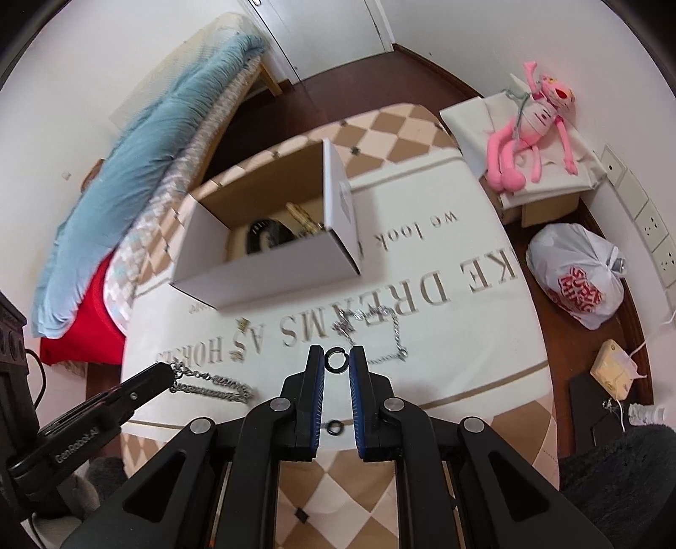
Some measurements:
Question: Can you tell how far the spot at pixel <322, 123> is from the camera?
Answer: 1.204 m

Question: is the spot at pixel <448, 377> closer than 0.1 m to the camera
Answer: No

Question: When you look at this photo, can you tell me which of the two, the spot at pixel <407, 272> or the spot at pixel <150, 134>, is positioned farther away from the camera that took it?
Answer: The spot at pixel <150, 134>

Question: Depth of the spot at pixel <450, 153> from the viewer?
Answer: 0.251 m

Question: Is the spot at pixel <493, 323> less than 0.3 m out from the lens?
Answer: Yes

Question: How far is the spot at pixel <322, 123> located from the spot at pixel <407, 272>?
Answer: 1.320 m

